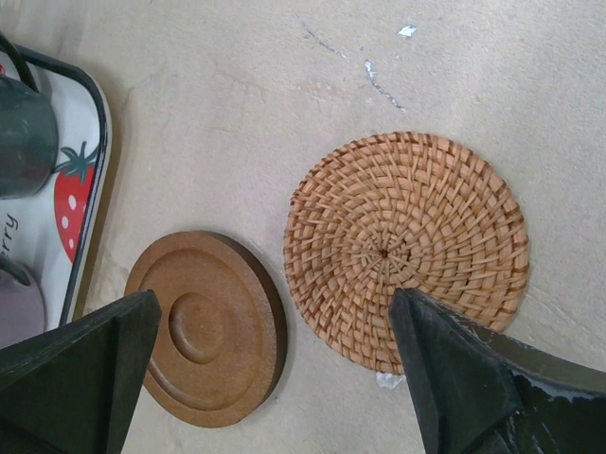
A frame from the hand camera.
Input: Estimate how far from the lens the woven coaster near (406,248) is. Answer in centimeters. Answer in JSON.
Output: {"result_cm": 17.6}
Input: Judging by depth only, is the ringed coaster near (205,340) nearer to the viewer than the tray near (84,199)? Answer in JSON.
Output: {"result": true}
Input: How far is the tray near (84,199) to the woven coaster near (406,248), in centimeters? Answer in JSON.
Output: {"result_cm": 21.4}
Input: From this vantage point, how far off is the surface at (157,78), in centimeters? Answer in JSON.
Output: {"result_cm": 24.1}
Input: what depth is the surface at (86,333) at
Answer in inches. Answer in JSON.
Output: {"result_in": 3.9}
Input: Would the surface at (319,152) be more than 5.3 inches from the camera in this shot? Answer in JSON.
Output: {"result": true}
